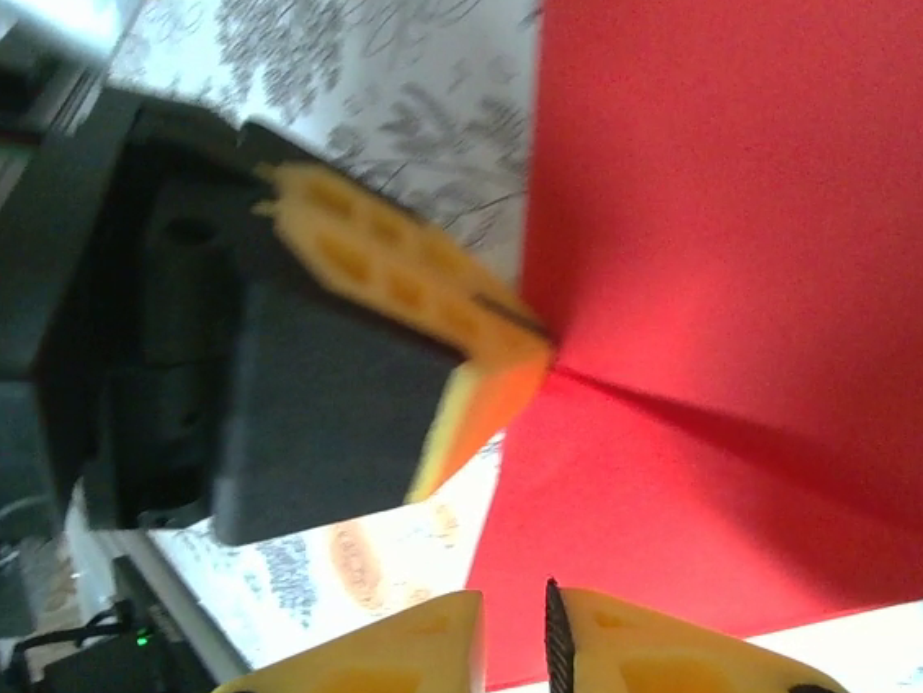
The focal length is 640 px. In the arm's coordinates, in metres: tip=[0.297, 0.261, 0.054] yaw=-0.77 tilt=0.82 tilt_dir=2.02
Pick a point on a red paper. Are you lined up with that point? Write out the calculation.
Red paper: at (778, 244)
Spot straight below the gripper: (676, 527)
Error right in the picture ≈ 0.018 m
Error up in the picture ≈ 0.053 m
Picture right, in the arm's axes = (cos(yaw), sin(yaw)) = (cos(-0.77), sin(-0.77)) = (0.718, -0.696)
Picture up, in the arm's axes = (-sin(yaw), cos(yaw)) = (0.696, 0.718)
Move = error right × picture right + error up × picture up = 0.018 × (0.718, -0.696) + 0.053 × (0.696, 0.718) = (0.050, 0.026) m
Target = tip + move = (0.297, 0.261) + (0.050, 0.026) = (0.347, 0.287) m
Length of the move = √(0.050² + 0.026²) = 0.056 m
Lined up (within 0.02 m)? 0.056 ≥ 0.02, so no
